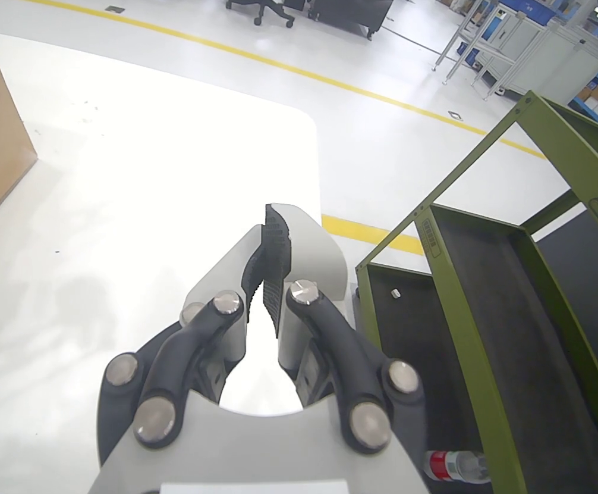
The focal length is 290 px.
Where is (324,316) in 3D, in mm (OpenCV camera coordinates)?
(7, 20, 84)

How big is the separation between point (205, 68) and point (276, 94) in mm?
483

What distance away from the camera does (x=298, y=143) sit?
19.52 inches

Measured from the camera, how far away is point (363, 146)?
173.9 centimetres

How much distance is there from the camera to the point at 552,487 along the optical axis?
50.3 centimetres

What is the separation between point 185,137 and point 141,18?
89.49 inches

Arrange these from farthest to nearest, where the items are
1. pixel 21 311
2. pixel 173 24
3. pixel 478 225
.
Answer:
1. pixel 173 24
2. pixel 478 225
3. pixel 21 311

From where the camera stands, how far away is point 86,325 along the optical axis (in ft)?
0.828

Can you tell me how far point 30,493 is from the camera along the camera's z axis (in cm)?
18.1

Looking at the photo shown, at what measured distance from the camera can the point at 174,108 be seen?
444mm

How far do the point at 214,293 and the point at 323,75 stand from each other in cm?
245.6

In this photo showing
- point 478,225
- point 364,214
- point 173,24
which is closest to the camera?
point 478,225

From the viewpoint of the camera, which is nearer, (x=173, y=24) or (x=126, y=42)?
(x=126, y=42)

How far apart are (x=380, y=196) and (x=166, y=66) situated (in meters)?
1.487

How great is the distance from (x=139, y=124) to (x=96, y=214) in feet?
0.573

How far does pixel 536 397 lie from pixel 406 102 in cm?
231.9

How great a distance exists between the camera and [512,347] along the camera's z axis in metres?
0.655

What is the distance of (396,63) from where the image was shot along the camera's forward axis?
2.771 m

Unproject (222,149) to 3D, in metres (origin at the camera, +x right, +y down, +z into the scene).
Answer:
(-0.121, -0.151, 0.428)

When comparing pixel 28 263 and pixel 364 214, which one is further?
pixel 364 214

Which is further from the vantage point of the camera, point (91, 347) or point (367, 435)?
point (91, 347)

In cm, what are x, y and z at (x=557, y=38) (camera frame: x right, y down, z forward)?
(261.3, -206.8, 269.7)

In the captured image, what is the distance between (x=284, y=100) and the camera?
176.4cm
